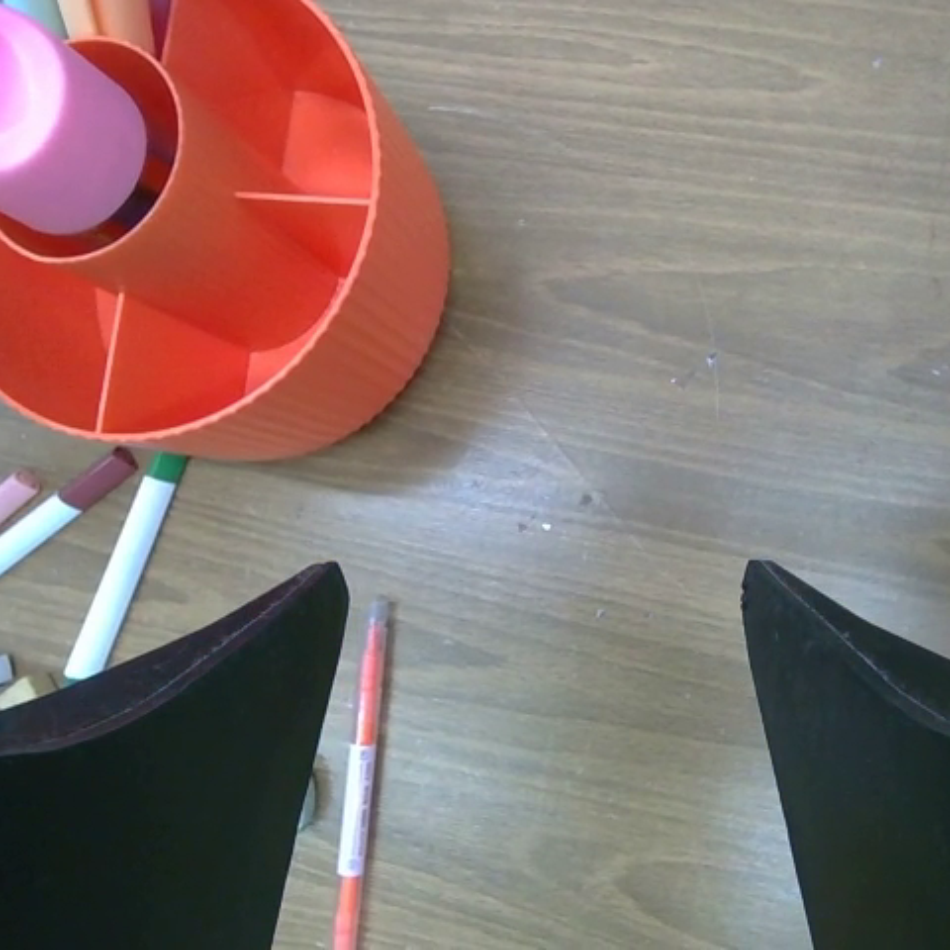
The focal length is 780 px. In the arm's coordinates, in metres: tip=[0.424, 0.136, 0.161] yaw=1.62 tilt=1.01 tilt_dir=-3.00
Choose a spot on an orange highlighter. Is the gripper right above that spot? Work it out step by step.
Orange highlighter: at (357, 812)
Where the gripper would land: (614, 582)
Error right in the image ≈ -0.099 m
Error up in the image ≈ -0.084 m
Image right, in the arm's axes = (cos(yaw), sin(yaw)) = (cos(1.62), sin(1.62)) = (-0.049, 0.999)
Image up, in the arm's axes = (-sin(yaw), cos(yaw)) = (-0.999, -0.049)
Move = error right × image right + error up × image up = -0.099 × (-0.049, 0.999) + (-0.084) × (-0.999, -0.049) = (0.089, -0.095) m
Goal = tip + move = (0.424, 0.136) + (0.089, -0.095) = (0.513, 0.041) m
Length of the move = √(0.089² + (-0.095)²) = 0.130 m
Lined up (within 0.02 m)? 0.130 ≥ 0.02, so no
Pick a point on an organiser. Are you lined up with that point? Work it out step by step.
Organiser: at (264, 311)
Where the gripper would land: (614, 582)
Error right in the image ≈ -0.114 m
Error up in the image ≈ 0.094 m
Image right, in the arm's axes = (cos(yaw), sin(yaw)) = (cos(1.62), sin(1.62)) = (-0.049, 0.999)
Image up, in the arm's axes = (-sin(yaw), cos(yaw)) = (-0.999, -0.049)
Move = error right × image right + error up × image up = -0.114 × (-0.049, 0.999) + 0.094 × (-0.999, -0.049) = (-0.088, -0.118) m
Goal = tip + move = (0.424, 0.136) + (-0.088, -0.118) = (0.336, 0.018) m
Length of the move = √((-0.088)² + (-0.118)²) = 0.147 m
Lined up (within 0.02 m)? 0.147 ≥ 0.02, so no
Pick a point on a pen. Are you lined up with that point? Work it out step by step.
Pen: at (151, 505)
Where the gripper would land: (614, 582)
Error right in the image ≈ -0.187 m
Error up in the image ≈ 0.033 m
Image right, in the arm's axes = (cos(yaw), sin(yaw)) = (cos(1.62), sin(1.62)) = (-0.049, 0.999)
Image up, in the arm's axes = (-sin(yaw), cos(yaw)) = (-0.999, -0.049)
Move = error right × image right + error up × image up = -0.187 × (-0.049, 0.999) + 0.033 × (-0.999, -0.049) = (-0.024, -0.188) m
Goal = tip + move = (0.424, 0.136) + (-0.024, -0.188) = (0.400, -0.052) m
Length of the move = √((-0.024)² + (-0.188)²) = 0.190 m
Lined up (within 0.02 m)? 0.190 ≥ 0.02, so no
